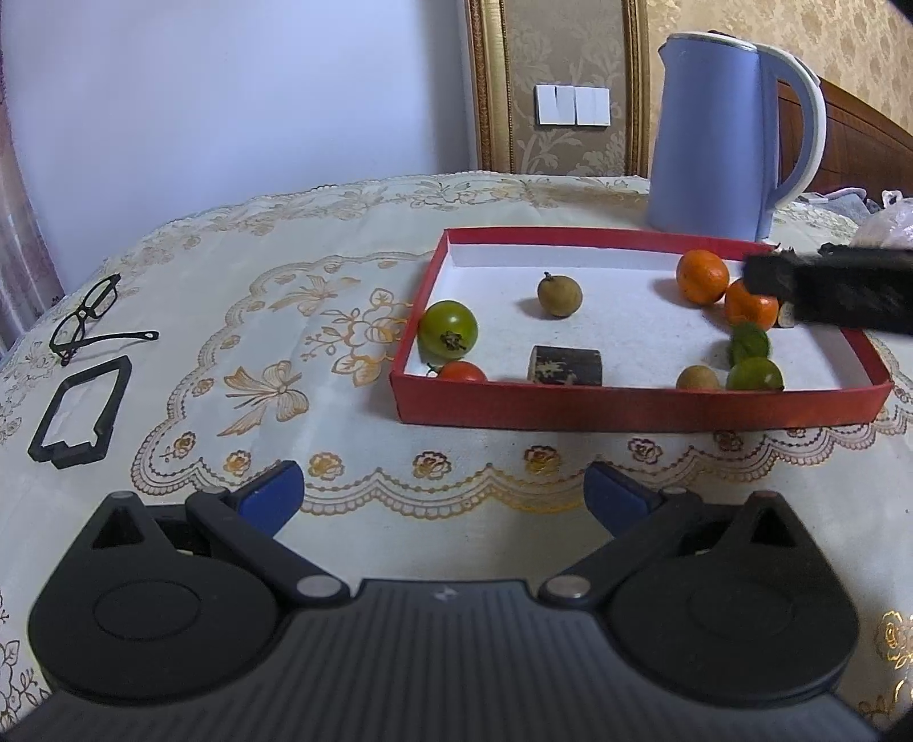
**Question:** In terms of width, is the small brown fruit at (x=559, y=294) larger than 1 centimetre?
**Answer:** Yes

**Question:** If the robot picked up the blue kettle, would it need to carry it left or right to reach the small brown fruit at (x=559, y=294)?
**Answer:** Left

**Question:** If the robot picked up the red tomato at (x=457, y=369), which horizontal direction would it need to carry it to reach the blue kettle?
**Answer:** Right

